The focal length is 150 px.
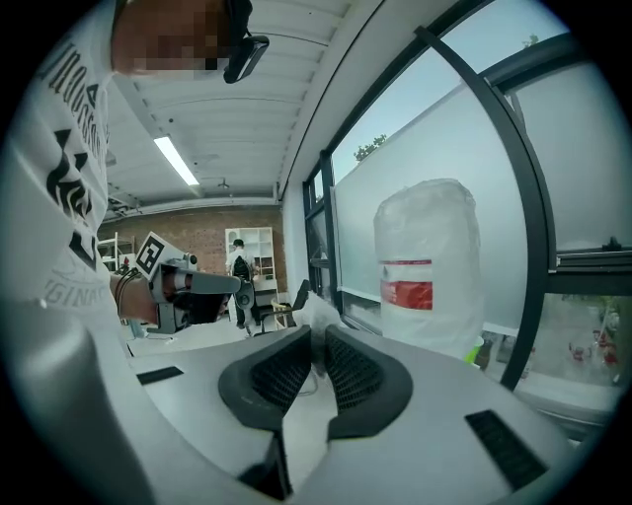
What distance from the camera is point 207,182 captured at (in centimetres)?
244.9

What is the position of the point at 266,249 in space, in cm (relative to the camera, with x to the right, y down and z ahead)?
(-117.6, -9.4, 320.5)

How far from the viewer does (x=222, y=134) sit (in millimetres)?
1454

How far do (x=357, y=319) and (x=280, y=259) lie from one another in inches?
90.42

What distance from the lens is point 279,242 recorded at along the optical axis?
11.140 feet

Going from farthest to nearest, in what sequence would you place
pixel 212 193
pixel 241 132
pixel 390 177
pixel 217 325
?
pixel 212 193 > pixel 217 325 > pixel 241 132 > pixel 390 177

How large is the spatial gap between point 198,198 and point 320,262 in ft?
9.872

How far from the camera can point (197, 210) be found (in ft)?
9.113

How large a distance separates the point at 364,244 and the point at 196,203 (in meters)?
3.460

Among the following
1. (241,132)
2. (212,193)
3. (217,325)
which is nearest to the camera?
(241,132)

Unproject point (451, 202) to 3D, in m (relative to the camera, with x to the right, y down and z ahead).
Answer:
(0.250, -0.095, 0.217)

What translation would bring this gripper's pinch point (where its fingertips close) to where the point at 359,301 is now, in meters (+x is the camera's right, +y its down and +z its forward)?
(0.455, 0.474, 1.451)

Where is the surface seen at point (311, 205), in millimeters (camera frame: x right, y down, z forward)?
(-136, -871, 2641)

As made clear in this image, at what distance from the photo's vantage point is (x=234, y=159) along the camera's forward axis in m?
2.009

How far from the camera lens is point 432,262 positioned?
0.232 meters

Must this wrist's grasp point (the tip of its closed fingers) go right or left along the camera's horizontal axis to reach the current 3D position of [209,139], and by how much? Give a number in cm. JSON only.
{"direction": "left", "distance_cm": 148.1}

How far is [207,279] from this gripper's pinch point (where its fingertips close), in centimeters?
17.7

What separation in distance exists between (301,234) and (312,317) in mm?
2593

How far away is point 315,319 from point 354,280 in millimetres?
1495

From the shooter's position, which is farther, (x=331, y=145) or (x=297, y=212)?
(x=297, y=212)

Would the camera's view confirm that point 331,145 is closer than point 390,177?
No

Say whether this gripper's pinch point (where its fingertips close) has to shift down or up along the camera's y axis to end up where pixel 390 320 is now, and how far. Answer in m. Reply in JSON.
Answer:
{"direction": "down", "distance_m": 0.110}

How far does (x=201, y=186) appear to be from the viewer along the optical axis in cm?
251.5

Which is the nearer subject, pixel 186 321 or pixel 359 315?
pixel 186 321

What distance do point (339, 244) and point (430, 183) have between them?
1.518 metres

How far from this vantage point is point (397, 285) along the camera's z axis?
0.947ft

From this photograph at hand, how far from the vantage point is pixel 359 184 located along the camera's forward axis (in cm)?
128.9
